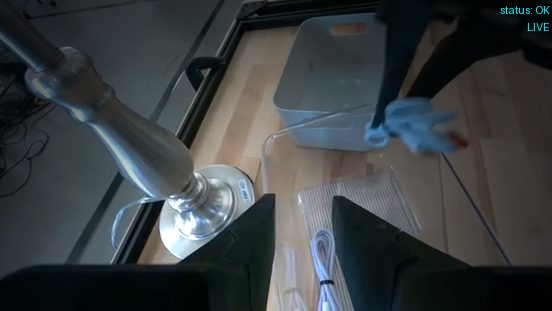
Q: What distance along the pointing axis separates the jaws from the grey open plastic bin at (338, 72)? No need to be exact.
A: 39 cm
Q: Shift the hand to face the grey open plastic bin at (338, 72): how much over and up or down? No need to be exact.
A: right 9 cm; up 3 cm
